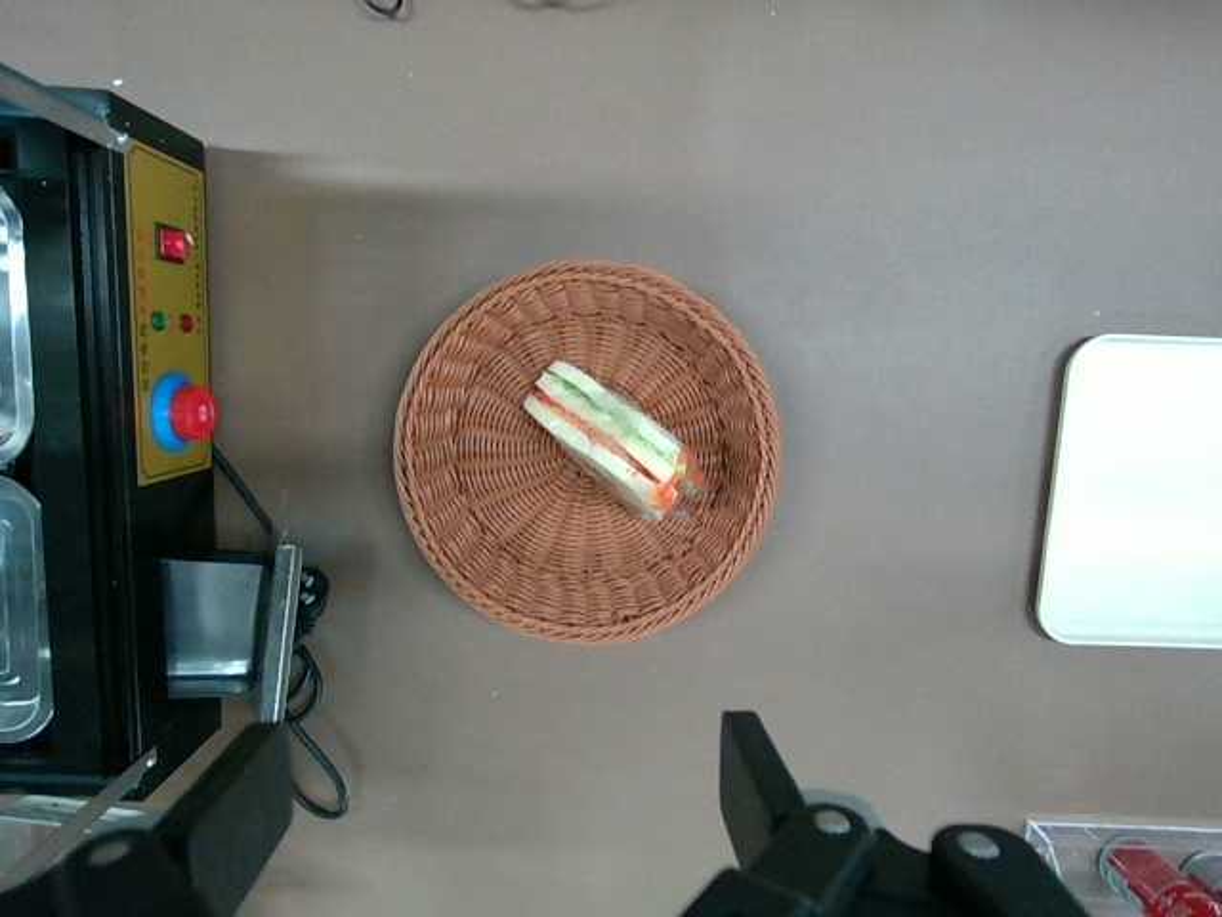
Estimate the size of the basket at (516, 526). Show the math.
Actual size ≈ 29.1 cm
Edges: (394, 452), (778, 452)
Apparent size = 778 - 394 = 384 px
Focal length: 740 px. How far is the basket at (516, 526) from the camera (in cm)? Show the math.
Depth = focal length * actual size / apparent size = 740 * 29.1 / 384 = 56.1 cm
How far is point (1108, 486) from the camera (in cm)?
62.3
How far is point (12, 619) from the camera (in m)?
0.51
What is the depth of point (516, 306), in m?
0.56
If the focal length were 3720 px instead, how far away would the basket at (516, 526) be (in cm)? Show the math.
Depth = focal length * actual size / apparent size = 3720 * 29.1 / 384 = 281.9 cm
